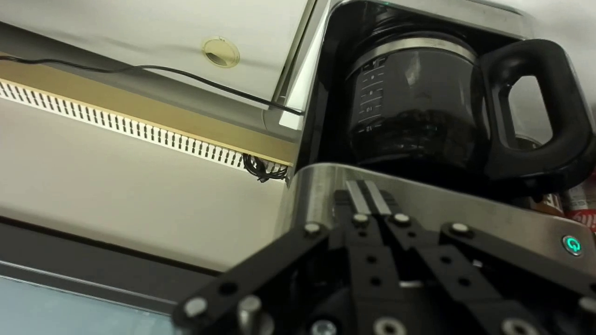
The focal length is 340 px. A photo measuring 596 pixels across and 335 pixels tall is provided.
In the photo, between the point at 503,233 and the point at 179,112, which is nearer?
the point at 503,233

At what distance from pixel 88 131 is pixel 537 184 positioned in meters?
0.667

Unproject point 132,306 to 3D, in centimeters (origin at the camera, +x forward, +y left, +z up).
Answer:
(52.5, 25.7, -21.1)

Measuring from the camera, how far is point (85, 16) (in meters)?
0.606

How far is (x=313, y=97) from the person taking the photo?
0.363 meters

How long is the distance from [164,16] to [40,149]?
308mm

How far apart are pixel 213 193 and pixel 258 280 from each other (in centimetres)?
53.7

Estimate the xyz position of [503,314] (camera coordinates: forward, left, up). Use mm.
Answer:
(76, -45, -32)

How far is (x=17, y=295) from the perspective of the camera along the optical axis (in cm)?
51.9

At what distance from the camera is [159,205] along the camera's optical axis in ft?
1.902

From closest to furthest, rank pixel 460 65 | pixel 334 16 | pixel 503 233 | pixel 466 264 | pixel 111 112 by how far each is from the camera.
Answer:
pixel 466 264, pixel 503 233, pixel 460 65, pixel 334 16, pixel 111 112

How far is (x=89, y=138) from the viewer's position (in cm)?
61.0

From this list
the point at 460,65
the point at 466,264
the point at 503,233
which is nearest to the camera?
the point at 466,264

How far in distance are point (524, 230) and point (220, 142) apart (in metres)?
0.496

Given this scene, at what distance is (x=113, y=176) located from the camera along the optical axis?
587 millimetres

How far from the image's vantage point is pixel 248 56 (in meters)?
0.610

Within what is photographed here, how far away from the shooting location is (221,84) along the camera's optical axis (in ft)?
2.214

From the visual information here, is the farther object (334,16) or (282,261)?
(334,16)

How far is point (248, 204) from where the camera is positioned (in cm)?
61.6

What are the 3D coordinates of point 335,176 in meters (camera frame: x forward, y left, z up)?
(0.193, -0.020, -0.004)

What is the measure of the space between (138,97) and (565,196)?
70.3cm

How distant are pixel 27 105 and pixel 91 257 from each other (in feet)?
1.038

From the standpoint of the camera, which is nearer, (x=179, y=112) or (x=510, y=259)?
(x=510, y=259)
